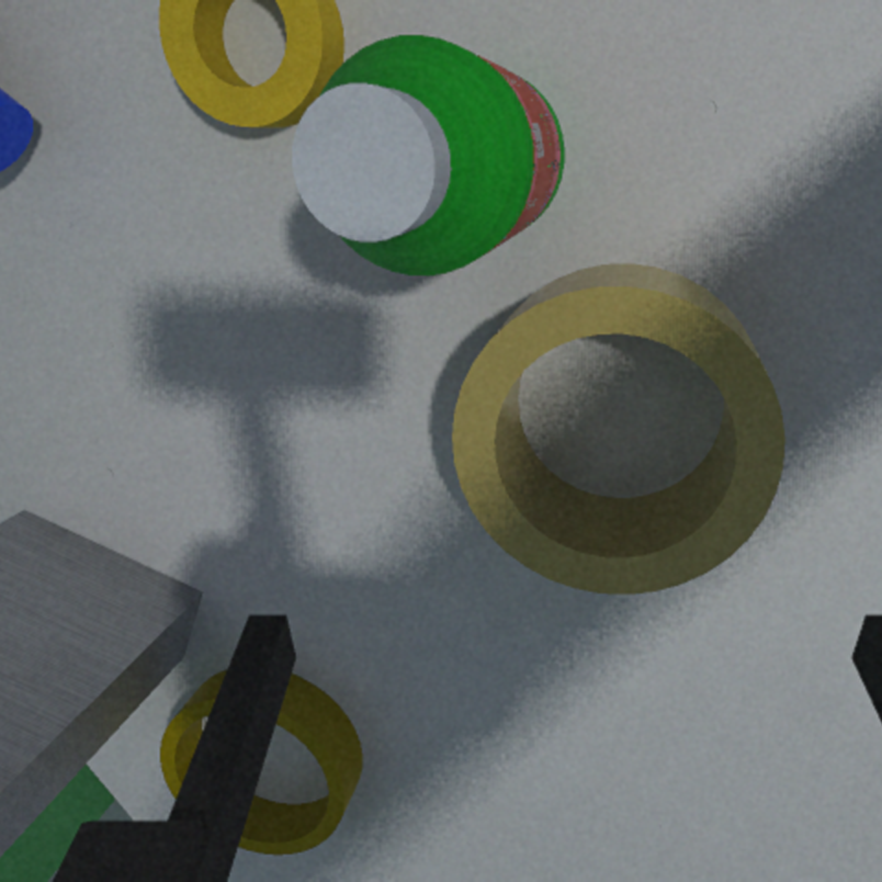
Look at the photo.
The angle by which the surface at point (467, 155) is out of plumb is 31 deg.
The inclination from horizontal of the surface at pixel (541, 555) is 0 deg.
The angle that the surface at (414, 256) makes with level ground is 59 deg.
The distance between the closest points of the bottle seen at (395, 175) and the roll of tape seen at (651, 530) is 2.1 centimetres.
